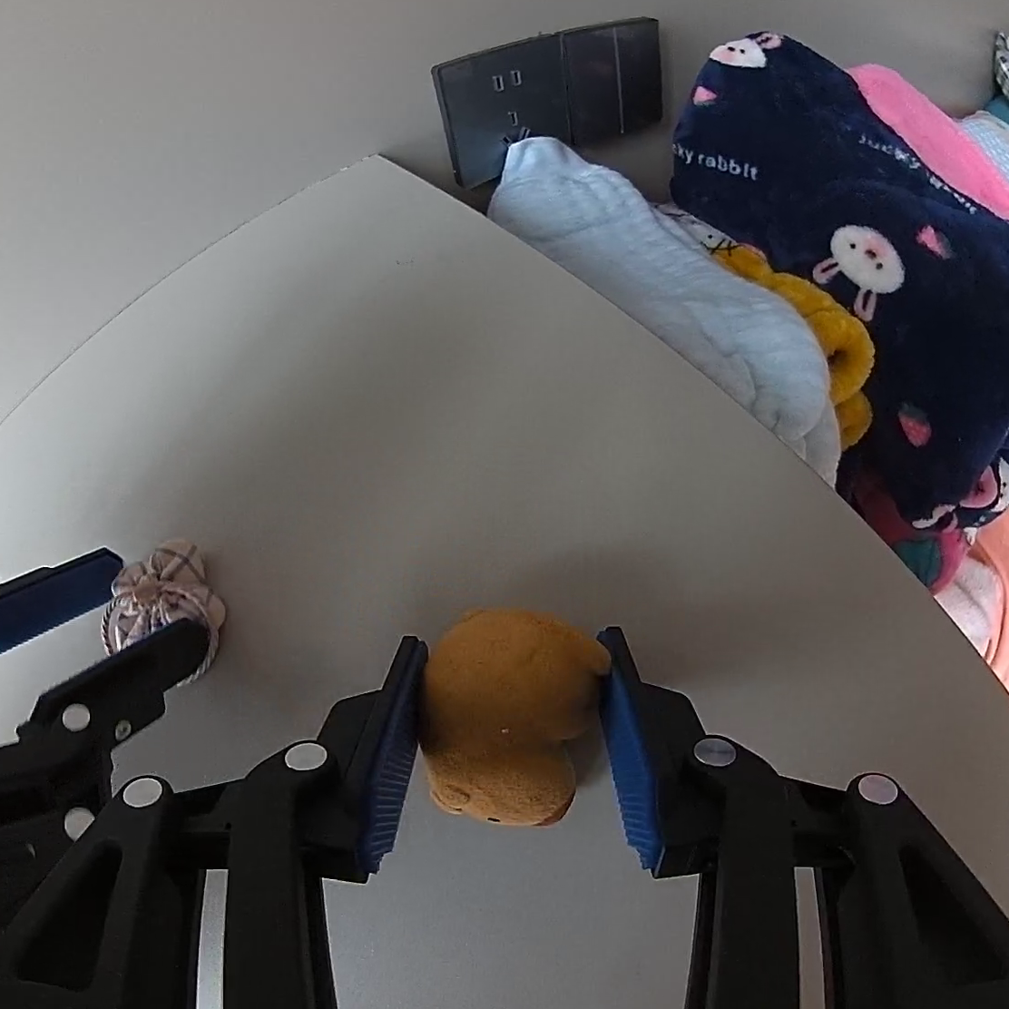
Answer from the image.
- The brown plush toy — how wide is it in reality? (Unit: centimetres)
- That'd be about 3.0 centimetres.
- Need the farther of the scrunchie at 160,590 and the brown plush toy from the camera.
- It would be the scrunchie.
